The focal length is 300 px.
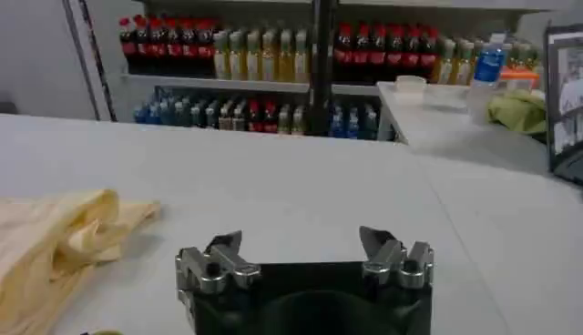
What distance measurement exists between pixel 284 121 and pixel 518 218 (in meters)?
1.111

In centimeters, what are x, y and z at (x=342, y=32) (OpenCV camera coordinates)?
(19.5, -58.5, 124.8)

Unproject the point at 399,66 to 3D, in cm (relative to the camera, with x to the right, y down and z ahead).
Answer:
(44.7, -45.6, 128.8)

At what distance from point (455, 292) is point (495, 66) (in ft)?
2.276

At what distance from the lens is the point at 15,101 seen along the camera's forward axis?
219.9 cm

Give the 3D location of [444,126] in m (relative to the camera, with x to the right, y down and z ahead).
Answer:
(0.372, -0.118, 0.751)

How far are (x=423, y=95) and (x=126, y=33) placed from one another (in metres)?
1.280

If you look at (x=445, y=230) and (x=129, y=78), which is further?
(x=129, y=78)

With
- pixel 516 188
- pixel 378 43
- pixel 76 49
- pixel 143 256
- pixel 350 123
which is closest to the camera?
pixel 143 256

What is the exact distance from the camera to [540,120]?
2.350 ft

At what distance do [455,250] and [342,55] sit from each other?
107.6 centimetres

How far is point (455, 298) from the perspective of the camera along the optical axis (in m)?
0.307

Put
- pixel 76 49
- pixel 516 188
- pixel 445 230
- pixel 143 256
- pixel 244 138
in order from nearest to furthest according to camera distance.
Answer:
pixel 143 256
pixel 445 230
pixel 516 188
pixel 244 138
pixel 76 49

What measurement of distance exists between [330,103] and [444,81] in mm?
499

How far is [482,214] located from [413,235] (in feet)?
0.422

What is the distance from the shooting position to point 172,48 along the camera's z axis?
4.360 ft

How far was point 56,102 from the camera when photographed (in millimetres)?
2167

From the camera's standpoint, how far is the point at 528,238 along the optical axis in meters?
0.391

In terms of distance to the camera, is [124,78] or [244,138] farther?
[124,78]

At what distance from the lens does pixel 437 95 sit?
3.295 ft

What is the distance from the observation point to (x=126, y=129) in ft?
2.183

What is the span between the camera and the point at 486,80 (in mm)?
787

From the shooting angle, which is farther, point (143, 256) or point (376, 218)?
point (376, 218)
